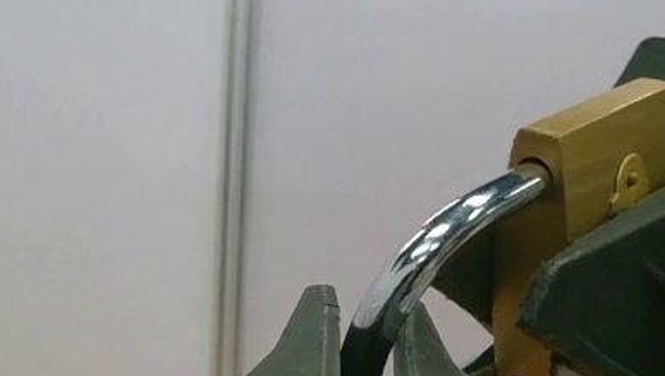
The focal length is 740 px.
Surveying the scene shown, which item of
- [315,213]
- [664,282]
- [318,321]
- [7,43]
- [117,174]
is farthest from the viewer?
[315,213]

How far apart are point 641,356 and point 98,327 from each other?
0.722 meters

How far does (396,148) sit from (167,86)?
10.34 inches

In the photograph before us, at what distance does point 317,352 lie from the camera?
10.7cm

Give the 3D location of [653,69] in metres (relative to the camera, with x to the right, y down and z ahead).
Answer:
(0.085, -0.031, 0.191)

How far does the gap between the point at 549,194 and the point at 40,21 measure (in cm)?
67.1

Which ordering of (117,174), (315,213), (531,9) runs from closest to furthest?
(531,9) < (117,174) < (315,213)

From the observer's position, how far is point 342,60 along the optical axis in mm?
865

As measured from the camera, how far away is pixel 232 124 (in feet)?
3.023

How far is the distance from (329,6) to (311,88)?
97mm

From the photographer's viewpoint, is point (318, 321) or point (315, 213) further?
point (315, 213)

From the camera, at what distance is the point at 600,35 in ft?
2.313

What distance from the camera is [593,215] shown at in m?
0.144

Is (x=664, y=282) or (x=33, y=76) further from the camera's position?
(x=33, y=76)

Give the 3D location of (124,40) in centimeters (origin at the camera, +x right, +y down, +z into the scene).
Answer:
(-21.4, -15.2, 79.0)

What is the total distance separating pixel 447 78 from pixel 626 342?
675mm

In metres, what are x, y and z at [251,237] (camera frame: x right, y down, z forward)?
(-0.101, 0.064, 0.950)

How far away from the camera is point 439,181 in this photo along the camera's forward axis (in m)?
0.803

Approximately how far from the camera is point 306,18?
89.1cm

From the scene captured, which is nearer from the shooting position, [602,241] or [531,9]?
[602,241]

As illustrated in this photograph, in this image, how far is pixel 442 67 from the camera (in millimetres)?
797

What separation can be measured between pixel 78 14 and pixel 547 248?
27.29 inches

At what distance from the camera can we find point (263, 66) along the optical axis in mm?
927
